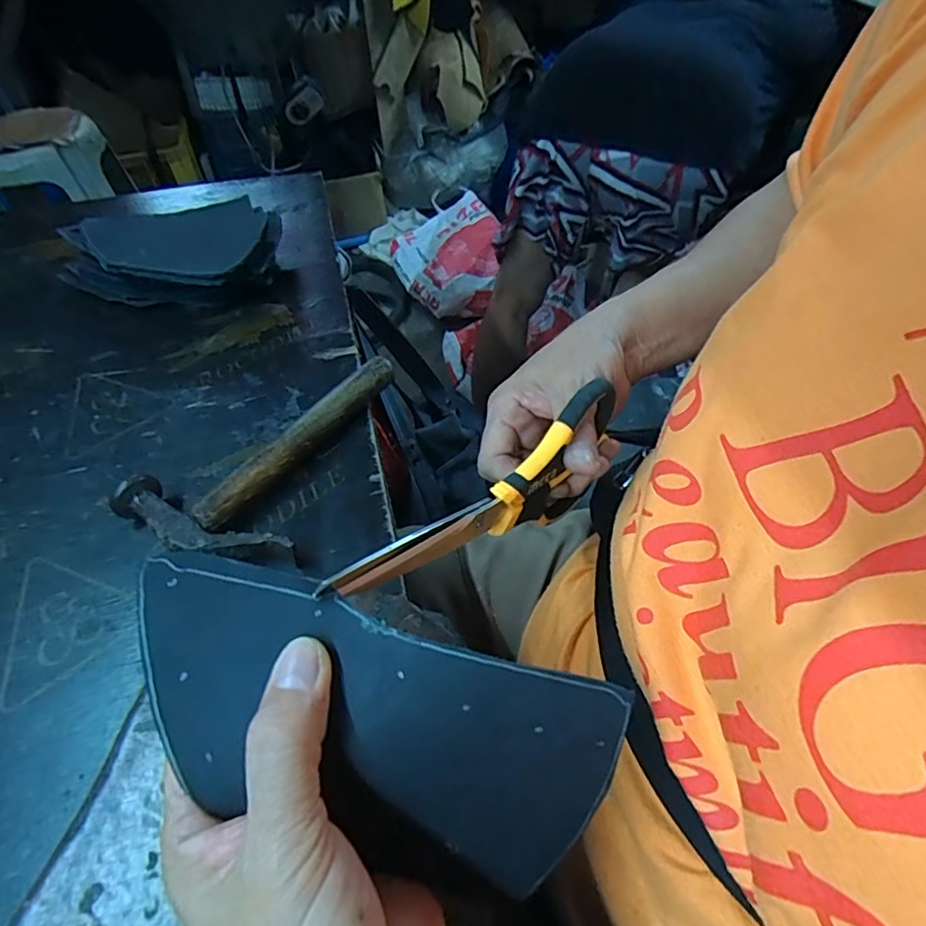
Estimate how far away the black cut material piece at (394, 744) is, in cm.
18.4
